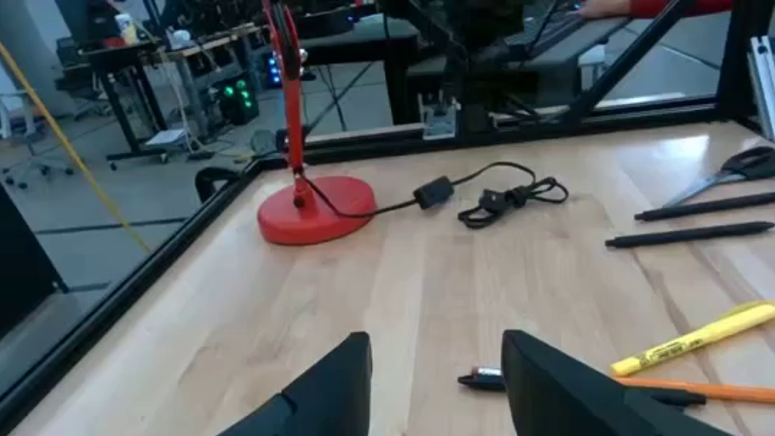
Input: On which side, left or right, of the fingers is the black pen @ <700, 233>?
Output: right
Input: On which side, left or right, of the fingers is the orange pencil @ <752, 394>?
Output: right
Input: On which side, left or right, of the fingers is the yellow highlighter @ <749, 315>?
Output: right
Input: In camera terms, does the TCP go up or down to point at the orange pencil @ <752, 394>?
Output: down
Input: Approach-axis distance from fingertips to the orange pencil @ <752, 394>, please. (in m) Digits only.
Output: 0.136
